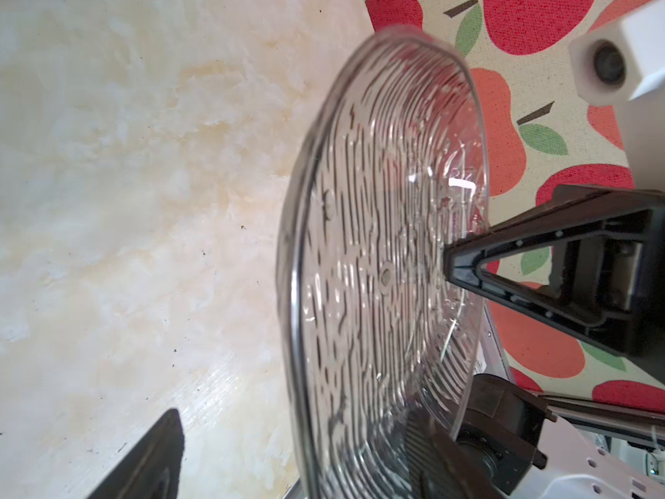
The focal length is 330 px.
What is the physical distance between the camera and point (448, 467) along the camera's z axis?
0.247ft

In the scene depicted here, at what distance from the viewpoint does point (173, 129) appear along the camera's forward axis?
262 millimetres

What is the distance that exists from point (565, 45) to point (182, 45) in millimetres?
457

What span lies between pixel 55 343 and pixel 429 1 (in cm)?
59.5

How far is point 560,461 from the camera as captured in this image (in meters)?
0.308

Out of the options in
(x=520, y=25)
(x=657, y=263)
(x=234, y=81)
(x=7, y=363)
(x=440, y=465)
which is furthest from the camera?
(x=520, y=25)

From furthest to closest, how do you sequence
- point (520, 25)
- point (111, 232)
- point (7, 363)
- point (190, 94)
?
point (520, 25) → point (190, 94) → point (111, 232) → point (7, 363)

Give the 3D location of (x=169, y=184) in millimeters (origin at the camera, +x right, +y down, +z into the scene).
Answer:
(-136, -51, 256)

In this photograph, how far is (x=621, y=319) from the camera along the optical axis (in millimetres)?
156

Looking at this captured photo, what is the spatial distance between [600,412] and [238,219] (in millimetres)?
677

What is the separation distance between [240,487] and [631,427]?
0.625m

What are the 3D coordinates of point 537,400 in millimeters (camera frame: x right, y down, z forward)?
(194, 135, 345)

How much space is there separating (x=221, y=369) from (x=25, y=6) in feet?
0.943

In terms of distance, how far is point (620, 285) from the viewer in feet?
0.506

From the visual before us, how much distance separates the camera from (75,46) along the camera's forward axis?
0.215m

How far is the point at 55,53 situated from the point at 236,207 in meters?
0.168

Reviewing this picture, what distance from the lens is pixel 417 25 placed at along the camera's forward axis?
0.516 m

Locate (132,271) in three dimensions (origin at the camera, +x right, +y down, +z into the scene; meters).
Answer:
(-0.151, 0.016, 0.231)

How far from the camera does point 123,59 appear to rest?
0.782 ft

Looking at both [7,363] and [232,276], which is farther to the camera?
[232,276]

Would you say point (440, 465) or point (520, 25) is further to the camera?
point (520, 25)

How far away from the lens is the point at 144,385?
0.758 feet
